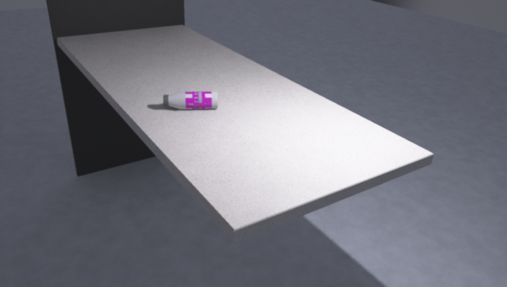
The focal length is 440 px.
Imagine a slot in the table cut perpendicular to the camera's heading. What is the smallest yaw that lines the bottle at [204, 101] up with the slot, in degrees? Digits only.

8

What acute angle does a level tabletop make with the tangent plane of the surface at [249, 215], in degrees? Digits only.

0

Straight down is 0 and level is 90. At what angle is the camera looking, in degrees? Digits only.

62

